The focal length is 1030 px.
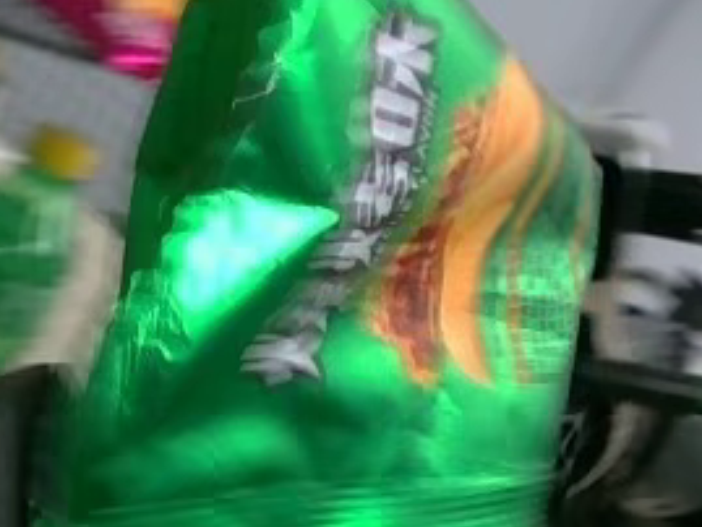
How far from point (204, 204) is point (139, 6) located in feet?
1.058

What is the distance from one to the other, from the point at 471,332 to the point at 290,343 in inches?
1.60

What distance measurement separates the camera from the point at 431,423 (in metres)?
0.122

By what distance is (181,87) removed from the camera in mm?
91

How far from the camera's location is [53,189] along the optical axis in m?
0.441

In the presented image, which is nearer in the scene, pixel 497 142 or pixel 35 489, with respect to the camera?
pixel 35 489

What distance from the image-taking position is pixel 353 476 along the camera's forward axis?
10.8 cm

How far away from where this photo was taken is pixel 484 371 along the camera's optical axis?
13.6 cm

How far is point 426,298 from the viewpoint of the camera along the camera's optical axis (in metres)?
0.121

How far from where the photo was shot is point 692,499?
1.247ft

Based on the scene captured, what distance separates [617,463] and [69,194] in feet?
0.832

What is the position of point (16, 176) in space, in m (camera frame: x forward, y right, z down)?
(0.433, -0.142, -0.037)

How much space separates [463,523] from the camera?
0.410 ft

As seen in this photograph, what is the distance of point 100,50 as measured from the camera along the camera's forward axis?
361 millimetres

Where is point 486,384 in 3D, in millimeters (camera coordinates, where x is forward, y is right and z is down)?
(136, 18, 16)

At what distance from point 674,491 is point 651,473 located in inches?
0.48

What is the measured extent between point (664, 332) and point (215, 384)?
1.020 ft

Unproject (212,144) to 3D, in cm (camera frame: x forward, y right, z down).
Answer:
(8.9, -1.2, -1.0)

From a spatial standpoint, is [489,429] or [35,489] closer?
[35,489]

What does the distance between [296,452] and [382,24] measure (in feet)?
0.140
